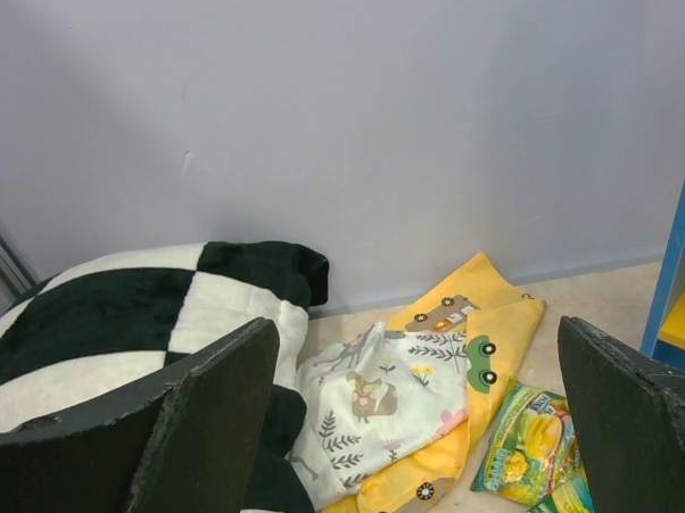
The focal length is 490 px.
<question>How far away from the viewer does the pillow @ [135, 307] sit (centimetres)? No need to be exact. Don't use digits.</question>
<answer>Forty-five centimetres</answer>
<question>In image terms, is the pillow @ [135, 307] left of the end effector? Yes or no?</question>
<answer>Yes</answer>
